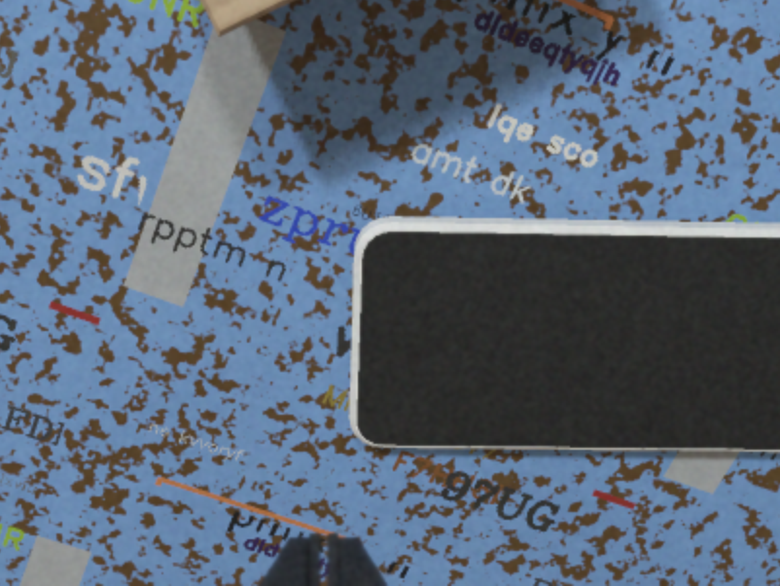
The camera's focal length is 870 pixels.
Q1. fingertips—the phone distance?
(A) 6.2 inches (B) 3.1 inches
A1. (A)

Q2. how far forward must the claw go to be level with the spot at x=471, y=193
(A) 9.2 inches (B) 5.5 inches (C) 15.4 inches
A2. (B)

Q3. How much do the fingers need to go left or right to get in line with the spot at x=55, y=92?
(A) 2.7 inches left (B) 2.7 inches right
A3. (A)

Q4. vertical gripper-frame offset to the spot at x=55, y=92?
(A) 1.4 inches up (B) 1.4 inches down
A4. (A)

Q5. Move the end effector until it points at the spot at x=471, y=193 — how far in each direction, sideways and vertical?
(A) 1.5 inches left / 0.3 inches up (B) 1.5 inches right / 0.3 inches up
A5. (B)

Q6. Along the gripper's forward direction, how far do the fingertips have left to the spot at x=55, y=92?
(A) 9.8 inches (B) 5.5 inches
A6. (B)

